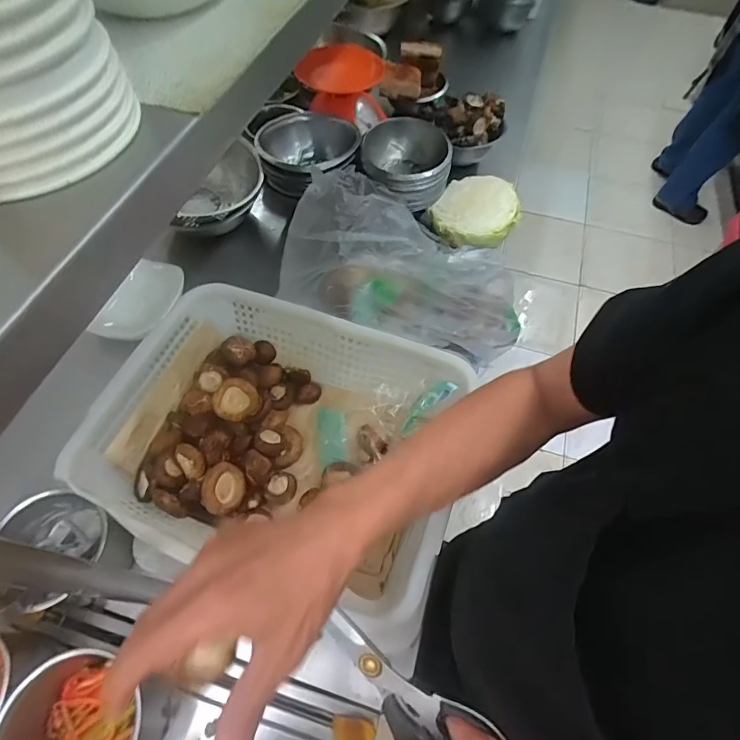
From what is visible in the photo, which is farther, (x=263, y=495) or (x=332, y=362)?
(x=332, y=362)

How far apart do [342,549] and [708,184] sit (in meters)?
2.675

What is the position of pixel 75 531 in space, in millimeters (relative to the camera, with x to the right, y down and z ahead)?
(-344, 189, 512)

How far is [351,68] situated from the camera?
87.6 cm

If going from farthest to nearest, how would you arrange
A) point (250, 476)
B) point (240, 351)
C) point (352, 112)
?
point (352, 112) → point (240, 351) → point (250, 476)

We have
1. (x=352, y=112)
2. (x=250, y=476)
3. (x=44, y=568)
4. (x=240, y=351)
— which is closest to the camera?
(x=44, y=568)

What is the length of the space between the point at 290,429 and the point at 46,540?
294 millimetres

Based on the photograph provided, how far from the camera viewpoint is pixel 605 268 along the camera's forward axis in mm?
1826

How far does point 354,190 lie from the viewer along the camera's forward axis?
612 millimetres

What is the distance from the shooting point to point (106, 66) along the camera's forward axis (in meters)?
0.256

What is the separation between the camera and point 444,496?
0.320 m

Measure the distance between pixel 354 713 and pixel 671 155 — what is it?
280.3cm

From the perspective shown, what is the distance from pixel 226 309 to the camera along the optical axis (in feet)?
1.933

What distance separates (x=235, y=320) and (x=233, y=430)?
15.5cm

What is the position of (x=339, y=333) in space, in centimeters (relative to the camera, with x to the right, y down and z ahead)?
(-3.9, -4.6, 55.0)

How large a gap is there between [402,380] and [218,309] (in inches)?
10.44

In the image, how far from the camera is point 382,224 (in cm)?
54.3

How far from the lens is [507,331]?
658 millimetres

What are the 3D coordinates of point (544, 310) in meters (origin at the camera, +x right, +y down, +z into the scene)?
(0.731, -0.251, 1.815)

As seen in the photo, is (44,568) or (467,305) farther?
(467,305)

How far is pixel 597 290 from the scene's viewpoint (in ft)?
5.928

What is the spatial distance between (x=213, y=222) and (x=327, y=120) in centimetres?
28.0

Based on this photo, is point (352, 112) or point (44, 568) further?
point (352, 112)
